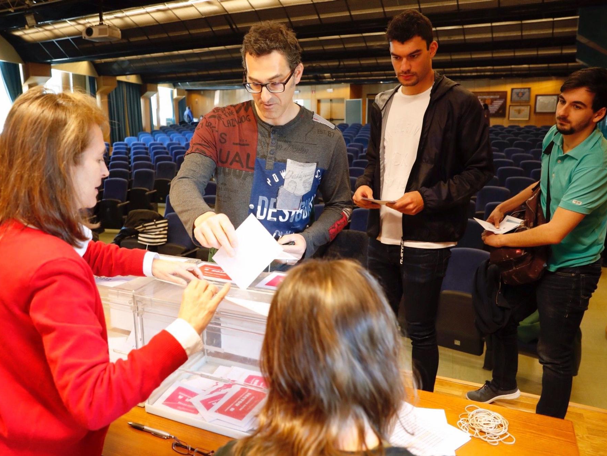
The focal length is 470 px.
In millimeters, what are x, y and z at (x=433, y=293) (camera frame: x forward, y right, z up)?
(2025, 564, -283)

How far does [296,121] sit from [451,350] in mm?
2353

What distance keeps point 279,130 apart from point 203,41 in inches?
412

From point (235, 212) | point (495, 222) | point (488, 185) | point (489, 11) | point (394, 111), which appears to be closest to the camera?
point (235, 212)

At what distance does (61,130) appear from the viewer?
913 millimetres

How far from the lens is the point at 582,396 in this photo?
9.29 ft

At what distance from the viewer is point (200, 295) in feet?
3.37

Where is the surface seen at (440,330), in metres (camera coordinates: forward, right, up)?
(3.16, 0.92, -0.69)

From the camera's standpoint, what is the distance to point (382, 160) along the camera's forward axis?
2164 mm

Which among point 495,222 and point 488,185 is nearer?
point 495,222

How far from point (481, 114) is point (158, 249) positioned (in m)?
3.26

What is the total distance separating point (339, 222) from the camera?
5.90ft

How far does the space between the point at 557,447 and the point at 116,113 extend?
19.8 m

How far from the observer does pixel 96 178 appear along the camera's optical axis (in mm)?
1005

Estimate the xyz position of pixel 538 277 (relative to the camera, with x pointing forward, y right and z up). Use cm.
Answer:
(216, 108, -23)

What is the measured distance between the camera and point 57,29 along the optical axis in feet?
41.1

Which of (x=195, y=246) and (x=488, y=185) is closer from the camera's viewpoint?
(x=195, y=246)

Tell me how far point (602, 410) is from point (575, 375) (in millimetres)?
379

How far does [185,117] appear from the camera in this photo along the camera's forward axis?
23243mm

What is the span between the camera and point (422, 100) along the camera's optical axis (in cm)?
201

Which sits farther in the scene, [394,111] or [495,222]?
[495,222]

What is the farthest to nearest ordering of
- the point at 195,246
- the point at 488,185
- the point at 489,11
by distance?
the point at 489,11
the point at 488,185
the point at 195,246

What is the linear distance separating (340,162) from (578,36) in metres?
8.97
